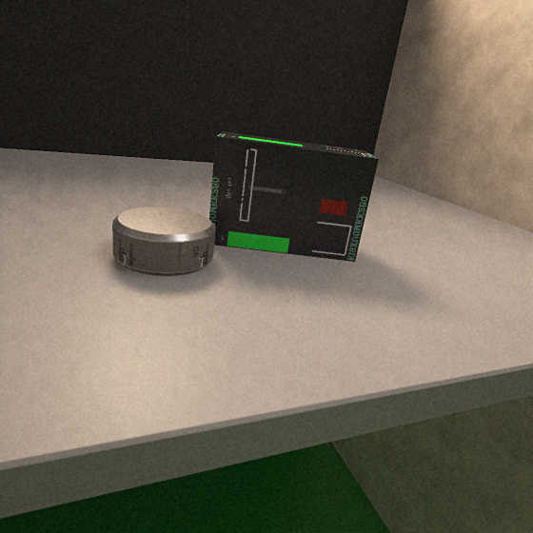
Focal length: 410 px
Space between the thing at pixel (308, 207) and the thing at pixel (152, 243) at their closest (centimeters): 1.3
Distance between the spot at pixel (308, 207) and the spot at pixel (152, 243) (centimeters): 15.5
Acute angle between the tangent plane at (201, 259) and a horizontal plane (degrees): 90
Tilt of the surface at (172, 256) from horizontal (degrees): 90
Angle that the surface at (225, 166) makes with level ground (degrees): 90
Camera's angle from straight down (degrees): 68
